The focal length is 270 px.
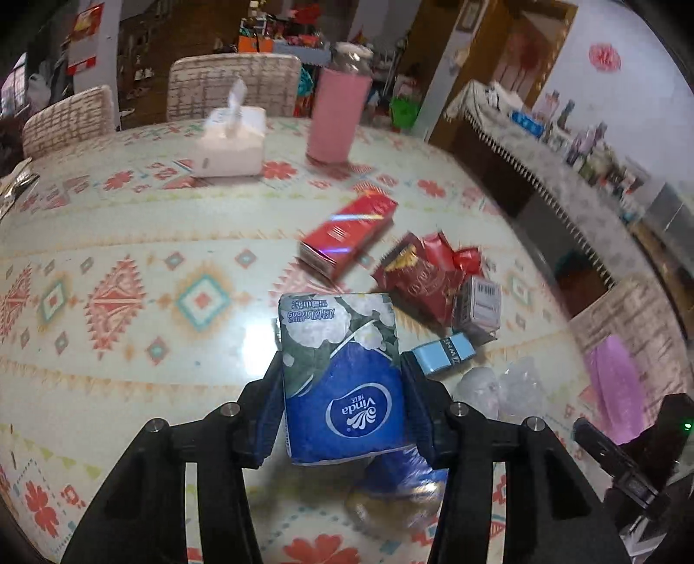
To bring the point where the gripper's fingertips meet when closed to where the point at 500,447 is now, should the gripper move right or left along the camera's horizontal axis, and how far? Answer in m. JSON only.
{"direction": "right", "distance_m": 0.048}

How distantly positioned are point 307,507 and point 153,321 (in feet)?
0.589

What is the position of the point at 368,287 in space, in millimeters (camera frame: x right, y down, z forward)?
(21, 0, 247)

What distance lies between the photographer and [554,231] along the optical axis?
1275 mm

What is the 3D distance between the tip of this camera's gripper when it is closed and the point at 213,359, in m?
0.106

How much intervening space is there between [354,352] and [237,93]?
362mm

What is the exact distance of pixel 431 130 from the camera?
7.760ft

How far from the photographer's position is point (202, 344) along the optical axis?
0.581 feet

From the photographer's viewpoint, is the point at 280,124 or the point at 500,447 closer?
the point at 500,447

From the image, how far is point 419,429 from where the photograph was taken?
80 mm

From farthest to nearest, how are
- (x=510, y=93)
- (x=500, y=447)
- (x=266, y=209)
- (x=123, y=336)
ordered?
(x=510, y=93)
(x=266, y=209)
(x=123, y=336)
(x=500, y=447)

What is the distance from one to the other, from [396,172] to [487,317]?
11.64 inches

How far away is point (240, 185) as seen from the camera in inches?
11.61

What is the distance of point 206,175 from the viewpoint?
0.285 metres

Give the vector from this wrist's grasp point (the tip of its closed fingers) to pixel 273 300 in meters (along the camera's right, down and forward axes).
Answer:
(-0.059, -0.025, 0.084)

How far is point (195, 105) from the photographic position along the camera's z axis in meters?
0.567

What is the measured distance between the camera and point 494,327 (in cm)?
20.9

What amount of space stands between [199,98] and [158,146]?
0.411 metres

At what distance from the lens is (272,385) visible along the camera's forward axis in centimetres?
9.2

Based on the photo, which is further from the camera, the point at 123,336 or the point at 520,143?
the point at 520,143

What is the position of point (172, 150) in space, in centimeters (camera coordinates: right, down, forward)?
(-27.9, -22.1, 32.1)

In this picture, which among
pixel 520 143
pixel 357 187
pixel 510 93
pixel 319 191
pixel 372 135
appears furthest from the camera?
pixel 510 93

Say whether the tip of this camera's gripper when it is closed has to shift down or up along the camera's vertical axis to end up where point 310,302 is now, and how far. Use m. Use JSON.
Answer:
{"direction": "up", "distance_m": 0.028}

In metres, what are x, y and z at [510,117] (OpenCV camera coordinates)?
(0.848, -0.880, 0.970)

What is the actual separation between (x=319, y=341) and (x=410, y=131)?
3.173 metres

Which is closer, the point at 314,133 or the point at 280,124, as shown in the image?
the point at 314,133

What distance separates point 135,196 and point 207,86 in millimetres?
574
